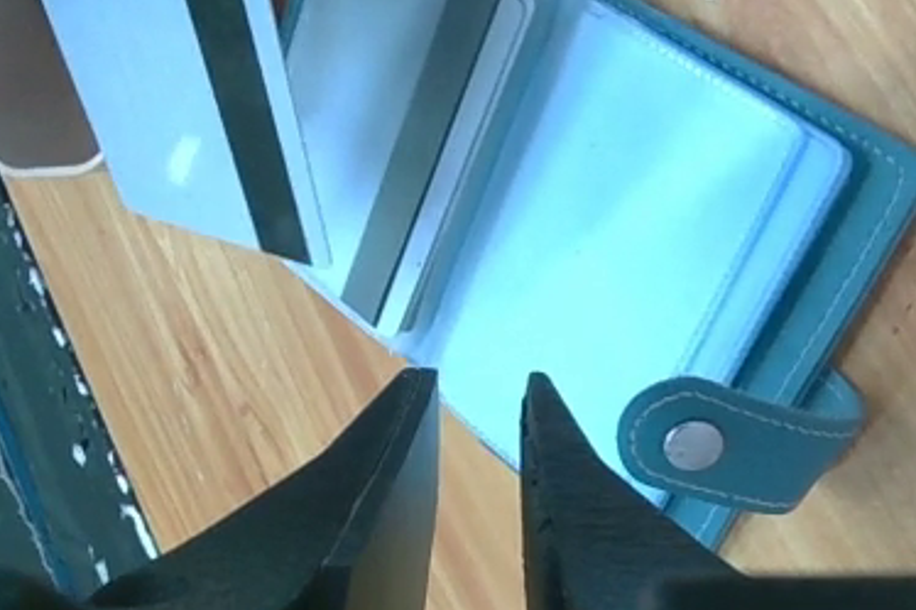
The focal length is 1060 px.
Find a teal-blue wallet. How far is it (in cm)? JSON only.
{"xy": [620, 216], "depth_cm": 20.5}
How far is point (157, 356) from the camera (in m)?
0.333
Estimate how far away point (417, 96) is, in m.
0.232
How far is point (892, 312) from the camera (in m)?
0.184
